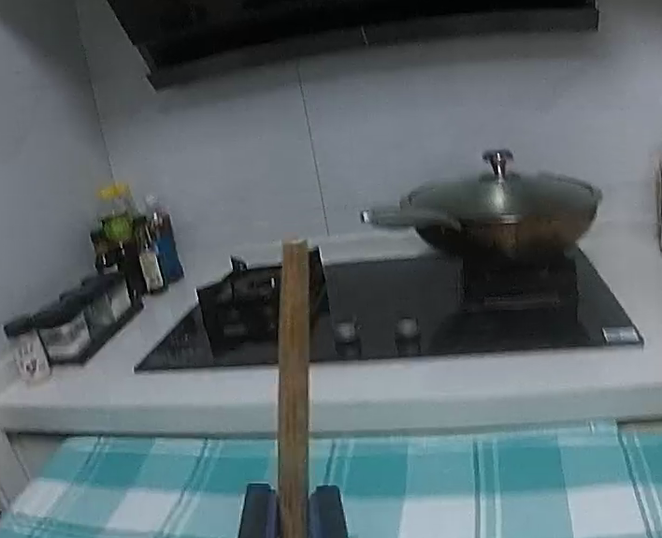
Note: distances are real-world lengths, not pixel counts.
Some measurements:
For the log: distance between the spot at pixel (x=194, y=163) and the spot at pixel (x=410, y=90)? roughly 0.491 metres
Is it the spot at pixel (x=503, y=407) or the spot at pixel (x=410, y=90) that's closer to the camera? the spot at pixel (x=503, y=407)
Need depth of the spot at pixel (x=330, y=98) from the camera. roughly 1.140 metres
camera to the spot at pixel (x=194, y=306) distance pls roughly 1.084 metres
What's the camera depth reading for the spot at pixel (x=220, y=1)? roughly 0.950 metres
Give me the range from the camera to the spot at pixel (x=197, y=171). roughly 1.242 metres
How much distance separates the camera from the spot at pixel (x=194, y=163)? roughly 1.240 metres
